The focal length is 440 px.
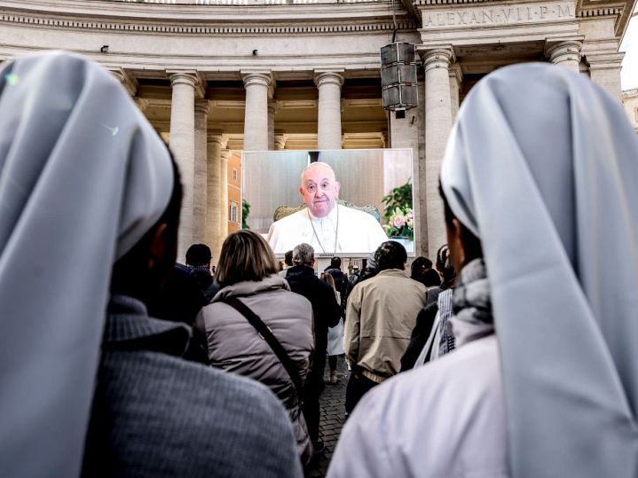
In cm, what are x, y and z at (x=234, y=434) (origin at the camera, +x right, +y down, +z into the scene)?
(-16, 38, 86)

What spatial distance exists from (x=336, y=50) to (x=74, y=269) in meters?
18.1

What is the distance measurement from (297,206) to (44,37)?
38.5 ft

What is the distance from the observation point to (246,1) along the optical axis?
19.1 metres

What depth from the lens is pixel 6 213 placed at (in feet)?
2.62

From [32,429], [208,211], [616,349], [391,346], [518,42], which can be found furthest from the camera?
[208,211]

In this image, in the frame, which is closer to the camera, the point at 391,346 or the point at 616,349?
the point at 616,349

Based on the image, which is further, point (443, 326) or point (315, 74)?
point (315, 74)

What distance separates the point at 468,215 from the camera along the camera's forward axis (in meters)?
1.05

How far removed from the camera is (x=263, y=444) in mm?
891

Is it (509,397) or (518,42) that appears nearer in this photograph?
(509,397)

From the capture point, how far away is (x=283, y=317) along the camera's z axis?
8.50 ft

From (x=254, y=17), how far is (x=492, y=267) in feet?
60.5

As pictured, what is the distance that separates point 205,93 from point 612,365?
66.1 feet

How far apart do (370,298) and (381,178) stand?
11.2 m

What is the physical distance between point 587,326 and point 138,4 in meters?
19.6

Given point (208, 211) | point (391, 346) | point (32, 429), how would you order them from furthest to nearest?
point (208, 211) > point (391, 346) > point (32, 429)

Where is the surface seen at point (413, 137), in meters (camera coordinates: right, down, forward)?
(3.48, -3.78, 16.56)

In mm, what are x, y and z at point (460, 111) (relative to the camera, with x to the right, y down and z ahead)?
(329, -296, 1039)

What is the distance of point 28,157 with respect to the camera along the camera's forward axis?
83cm

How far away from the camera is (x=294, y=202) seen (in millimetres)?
14344

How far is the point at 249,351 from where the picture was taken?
2.46 metres

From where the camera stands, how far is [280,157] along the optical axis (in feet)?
47.1
